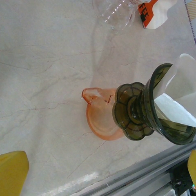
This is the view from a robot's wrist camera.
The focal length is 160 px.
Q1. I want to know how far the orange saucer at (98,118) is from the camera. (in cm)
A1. About 31.0 cm.

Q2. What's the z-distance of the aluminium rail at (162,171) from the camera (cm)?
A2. About 39.6 cm.

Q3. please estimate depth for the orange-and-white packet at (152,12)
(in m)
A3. About 0.433 m.

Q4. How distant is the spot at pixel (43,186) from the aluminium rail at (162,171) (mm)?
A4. About 294 mm.

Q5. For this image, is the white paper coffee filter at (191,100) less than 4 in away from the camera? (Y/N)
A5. N.

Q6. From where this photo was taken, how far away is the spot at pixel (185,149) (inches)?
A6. About 18.6 in.

